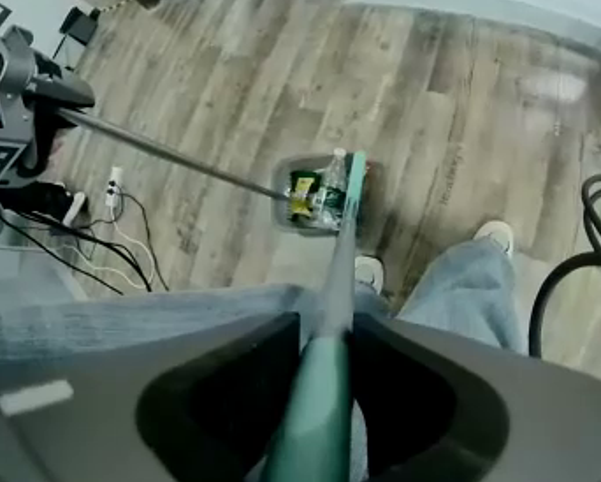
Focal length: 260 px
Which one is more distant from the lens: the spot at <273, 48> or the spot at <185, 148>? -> That's the spot at <185, 148>.
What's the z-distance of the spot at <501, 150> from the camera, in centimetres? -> The spot at <501, 150> sits about 61.8 cm away.
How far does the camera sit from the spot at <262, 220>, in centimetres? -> About 93.3 cm.
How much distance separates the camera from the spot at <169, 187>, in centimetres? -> Somewhere near 113.4 cm.
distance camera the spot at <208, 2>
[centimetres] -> Approximately 112.0 cm.
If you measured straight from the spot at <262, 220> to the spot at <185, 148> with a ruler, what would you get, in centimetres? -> It's about 53.4 cm.
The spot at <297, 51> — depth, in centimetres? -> Roughly 88.4 cm from the viewpoint.
